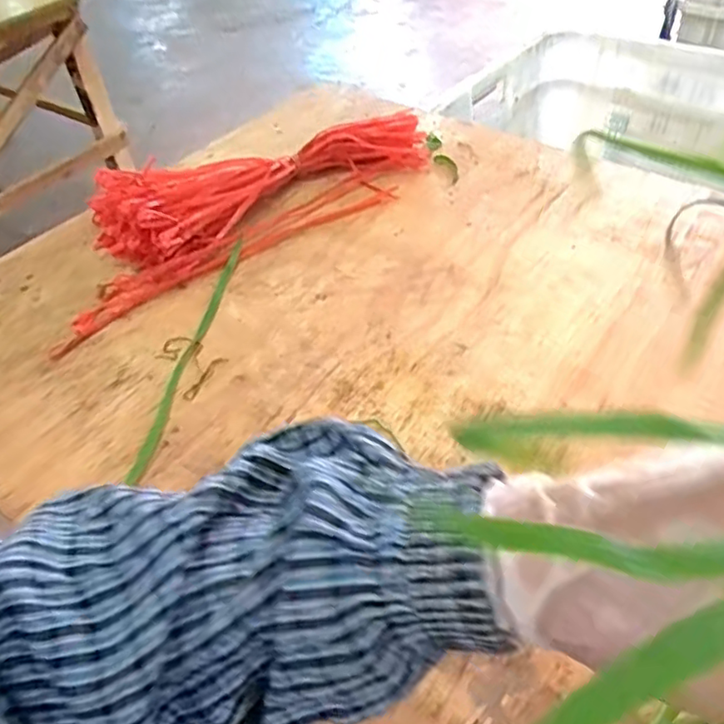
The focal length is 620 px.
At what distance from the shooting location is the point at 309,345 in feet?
1.583

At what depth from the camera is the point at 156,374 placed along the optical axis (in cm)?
47.6

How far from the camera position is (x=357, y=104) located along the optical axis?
2.549 ft

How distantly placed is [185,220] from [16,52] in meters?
0.672

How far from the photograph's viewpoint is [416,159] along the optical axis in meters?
0.660

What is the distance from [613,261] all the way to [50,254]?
49.9 centimetres

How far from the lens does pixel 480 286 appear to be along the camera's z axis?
518 millimetres

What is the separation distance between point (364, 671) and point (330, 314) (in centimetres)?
36.1

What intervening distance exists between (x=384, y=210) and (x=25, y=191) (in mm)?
872

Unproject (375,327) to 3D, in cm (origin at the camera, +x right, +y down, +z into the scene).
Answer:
(1.1, -2.7, 49.2)

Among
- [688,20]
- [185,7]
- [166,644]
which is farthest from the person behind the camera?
[185,7]

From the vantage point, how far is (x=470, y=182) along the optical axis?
2.063 feet

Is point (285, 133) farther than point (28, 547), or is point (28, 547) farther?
point (285, 133)

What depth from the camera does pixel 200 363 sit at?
47.7cm

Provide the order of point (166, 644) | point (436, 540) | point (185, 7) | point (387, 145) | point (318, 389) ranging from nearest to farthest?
1. point (436, 540)
2. point (166, 644)
3. point (318, 389)
4. point (387, 145)
5. point (185, 7)

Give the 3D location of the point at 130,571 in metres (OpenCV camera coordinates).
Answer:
(-0.072, 0.065, 0.193)

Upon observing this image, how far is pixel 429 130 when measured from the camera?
27.08 inches

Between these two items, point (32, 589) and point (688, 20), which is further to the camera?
point (688, 20)

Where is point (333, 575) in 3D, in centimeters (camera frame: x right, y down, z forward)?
(-0.8, 5.8, 16.7)

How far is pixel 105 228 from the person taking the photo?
568 millimetres

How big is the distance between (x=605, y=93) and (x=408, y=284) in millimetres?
767

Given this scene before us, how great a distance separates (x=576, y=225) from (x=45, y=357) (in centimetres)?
46.8

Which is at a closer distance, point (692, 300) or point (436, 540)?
point (436, 540)
